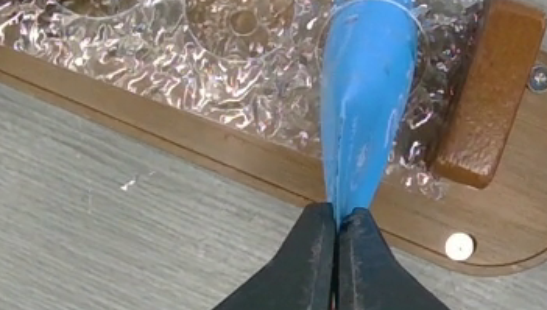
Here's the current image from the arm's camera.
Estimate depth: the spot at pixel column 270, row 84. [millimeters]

Approximately 225 mm

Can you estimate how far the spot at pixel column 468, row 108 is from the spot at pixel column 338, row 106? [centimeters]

Approximately 6.8 cm

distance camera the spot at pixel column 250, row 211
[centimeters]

Approximately 31.3 cm

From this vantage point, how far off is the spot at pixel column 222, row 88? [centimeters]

Approximately 22.6 cm

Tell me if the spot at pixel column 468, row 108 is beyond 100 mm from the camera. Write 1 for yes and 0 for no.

1

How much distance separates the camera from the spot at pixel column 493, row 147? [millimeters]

Approximately 206 mm

